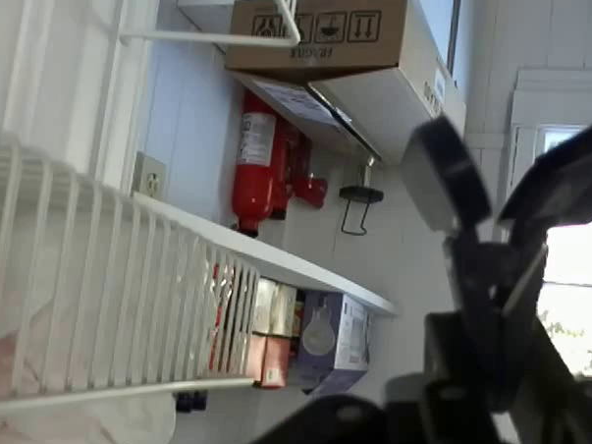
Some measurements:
Which of the two, pixel x=391, y=355 or pixel x=134, y=436, is further from the camera? Reply in plain English.
Pixel x=391, y=355 is the more distant one.
From where the camera is, is pixel x=573, y=285 the more distant one compared to pixel x=326, y=37? Reply YES or NO.
YES.
Of pixel x=102, y=101 and pixel x=318, y=117, which lies nearer to the camera? Reply in plain English.
It's pixel x=102, y=101.
What distance separates pixel x=461, y=18 from the camera? Reply in plain English.
53.0 inches or so.
Please determine how far apart pixel x=573, y=285 and pixel x=461, y=18 are. Reply in plain English.
About 23.2 inches, straight-line.
Based on this photo, what's the distance between pixel x=326, y=37 and pixel x=102, y=101? Reply in plain English.
It's about 24.8 inches.
